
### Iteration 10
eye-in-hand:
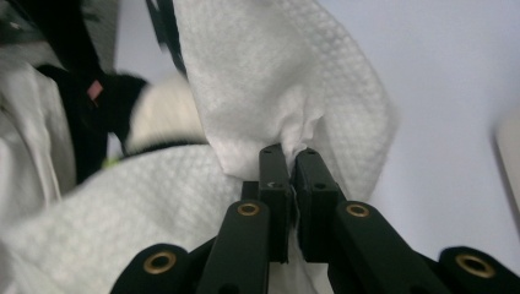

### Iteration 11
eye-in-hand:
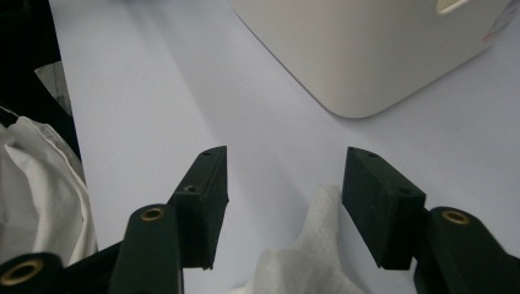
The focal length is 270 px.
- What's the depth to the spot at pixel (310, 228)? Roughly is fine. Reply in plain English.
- About 7 in.
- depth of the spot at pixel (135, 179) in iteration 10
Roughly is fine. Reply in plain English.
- I'd estimate 4 in.
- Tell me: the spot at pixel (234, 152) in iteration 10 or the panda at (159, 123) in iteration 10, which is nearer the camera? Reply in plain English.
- Should be the spot at pixel (234, 152) in iteration 10.
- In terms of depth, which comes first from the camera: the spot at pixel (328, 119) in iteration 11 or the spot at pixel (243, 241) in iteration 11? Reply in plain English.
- The spot at pixel (243, 241) in iteration 11, it seems.
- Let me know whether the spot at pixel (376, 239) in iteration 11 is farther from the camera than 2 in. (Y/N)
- Y
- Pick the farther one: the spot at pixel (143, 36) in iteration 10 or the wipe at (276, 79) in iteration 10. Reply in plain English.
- The spot at pixel (143, 36) in iteration 10 is the farther one.
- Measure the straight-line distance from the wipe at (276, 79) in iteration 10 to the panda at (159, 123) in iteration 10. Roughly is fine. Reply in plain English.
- Looks like 3 in.
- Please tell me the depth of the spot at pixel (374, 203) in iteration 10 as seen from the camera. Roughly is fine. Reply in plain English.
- 9 in or so.
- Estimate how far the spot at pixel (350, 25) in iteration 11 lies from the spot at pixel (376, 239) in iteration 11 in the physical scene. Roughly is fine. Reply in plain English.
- Around 4 in.
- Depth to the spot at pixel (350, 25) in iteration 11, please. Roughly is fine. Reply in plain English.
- Looks like 5 in.
